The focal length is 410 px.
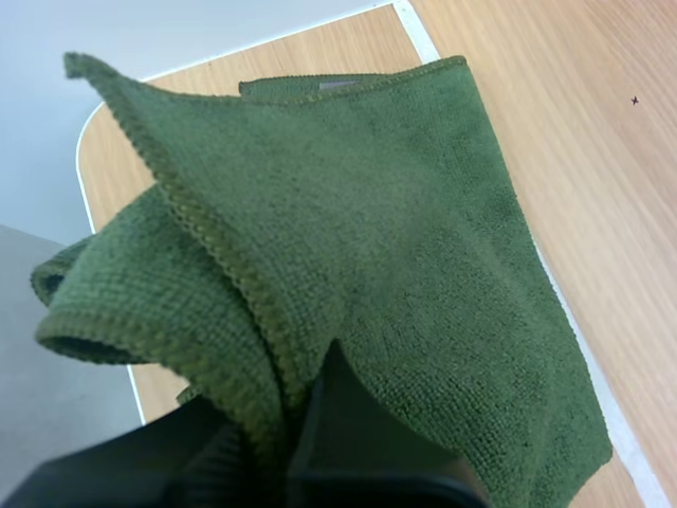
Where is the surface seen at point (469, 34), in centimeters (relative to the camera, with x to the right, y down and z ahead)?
(7.7, -13.6, 25.4)

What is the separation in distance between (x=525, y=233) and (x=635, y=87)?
12.4cm

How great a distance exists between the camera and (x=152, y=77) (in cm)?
24.3

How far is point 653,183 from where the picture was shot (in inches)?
9.24

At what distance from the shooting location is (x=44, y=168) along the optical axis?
282mm

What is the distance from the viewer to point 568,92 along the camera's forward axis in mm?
247

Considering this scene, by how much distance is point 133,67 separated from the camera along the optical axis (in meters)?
0.231

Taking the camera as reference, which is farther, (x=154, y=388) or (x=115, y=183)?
(x=115, y=183)

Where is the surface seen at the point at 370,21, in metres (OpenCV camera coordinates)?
(0.016, -0.144, 0.255)

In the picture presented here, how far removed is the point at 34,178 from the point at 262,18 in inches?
7.84

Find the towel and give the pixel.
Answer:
(360, 245)

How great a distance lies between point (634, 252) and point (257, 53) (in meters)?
0.247

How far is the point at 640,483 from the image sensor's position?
201mm

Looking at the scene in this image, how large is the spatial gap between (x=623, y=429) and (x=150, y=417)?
0.240 metres

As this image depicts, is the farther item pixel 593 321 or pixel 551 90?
pixel 551 90

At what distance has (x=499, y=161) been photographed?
0.751ft

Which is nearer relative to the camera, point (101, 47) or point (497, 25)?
point (101, 47)

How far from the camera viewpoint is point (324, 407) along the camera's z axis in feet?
0.247
